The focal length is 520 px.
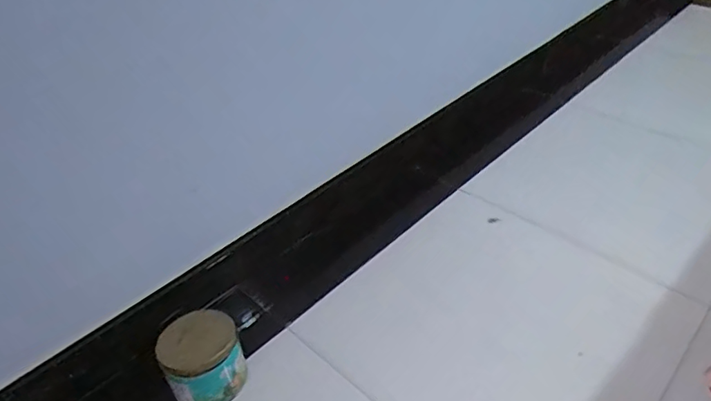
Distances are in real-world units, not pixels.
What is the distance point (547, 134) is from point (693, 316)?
25.44 inches

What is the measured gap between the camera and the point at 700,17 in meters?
2.102

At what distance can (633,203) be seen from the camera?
130.5 cm

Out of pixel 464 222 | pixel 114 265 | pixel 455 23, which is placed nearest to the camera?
pixel 114 265

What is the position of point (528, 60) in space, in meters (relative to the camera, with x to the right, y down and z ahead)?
(0.575, -0.466, 1.711)

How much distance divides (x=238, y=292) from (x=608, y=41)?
1.951m

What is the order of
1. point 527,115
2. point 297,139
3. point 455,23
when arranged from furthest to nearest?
point 527,115
point 455,23
point 297,139

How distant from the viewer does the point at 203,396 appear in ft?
2.899

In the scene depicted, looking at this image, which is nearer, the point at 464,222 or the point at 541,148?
the point at 464,222

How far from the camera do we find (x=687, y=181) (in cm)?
136.6

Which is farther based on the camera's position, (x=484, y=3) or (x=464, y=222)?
(x=484, y=3)

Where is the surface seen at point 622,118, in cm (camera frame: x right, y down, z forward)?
(83.4, -25.7, 161.7)

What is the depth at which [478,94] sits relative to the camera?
5.079 ft

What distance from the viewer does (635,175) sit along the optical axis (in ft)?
4.556

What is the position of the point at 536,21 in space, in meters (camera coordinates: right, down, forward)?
(0.613, -0.605, 1.736)

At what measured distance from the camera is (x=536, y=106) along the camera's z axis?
1.876 meters

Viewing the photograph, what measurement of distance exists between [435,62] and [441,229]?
0.455m

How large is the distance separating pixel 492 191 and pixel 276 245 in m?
0.584

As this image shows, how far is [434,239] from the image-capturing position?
47.66 inches

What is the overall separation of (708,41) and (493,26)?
3.268ft

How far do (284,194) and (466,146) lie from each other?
0.740m

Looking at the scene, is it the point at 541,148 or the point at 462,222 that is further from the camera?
the point at 541,148

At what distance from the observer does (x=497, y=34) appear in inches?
62.57
